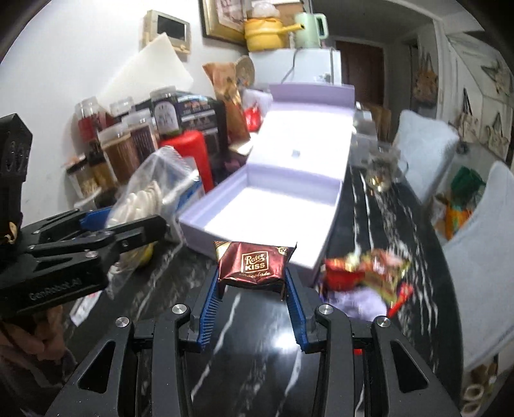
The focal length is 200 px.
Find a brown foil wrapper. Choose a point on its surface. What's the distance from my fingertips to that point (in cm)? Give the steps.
Where the fingertips would meet: pixel (254, 273), depth ≈ 12.9 cm
Brown foil wrapper: pixel (247, 265), depth ≈ 11.5 cm
Forward = object depth - fingertip depth = 11.5 - 12.9 = -1.4 cm
Right of the fingertips ≈ -0.5 cm
Down from the fingertips ≈ -0.9 cm
Straight-line distance = √(forward² + right² + down²) = √((-1.4)² + (-0.5)² + (-0.9)²) = 1.7 cm
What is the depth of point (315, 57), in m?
0.74
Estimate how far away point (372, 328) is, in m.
0.06
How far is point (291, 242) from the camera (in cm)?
32.1
